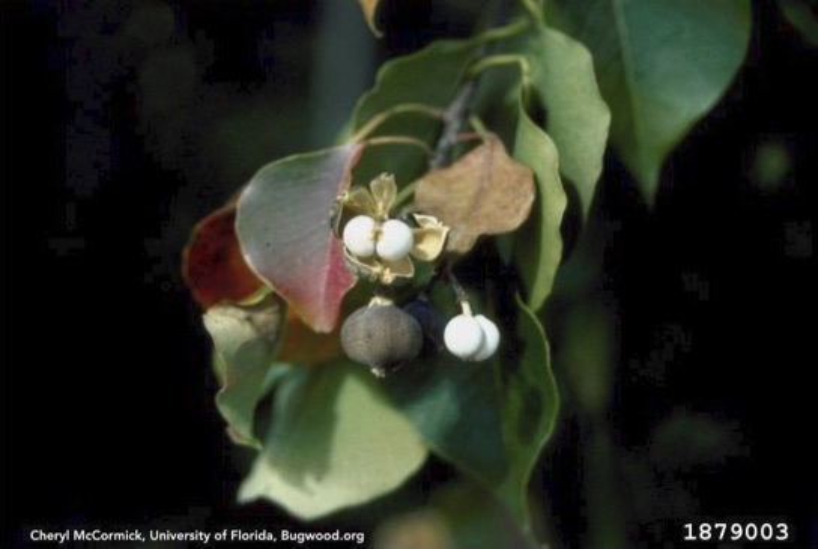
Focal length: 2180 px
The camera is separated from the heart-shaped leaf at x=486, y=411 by 0.386 m.
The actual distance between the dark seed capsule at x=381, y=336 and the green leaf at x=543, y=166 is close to 0.041 m.
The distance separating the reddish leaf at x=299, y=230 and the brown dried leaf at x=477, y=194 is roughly 0.030 m.
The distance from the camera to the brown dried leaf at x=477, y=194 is 0.362 m.
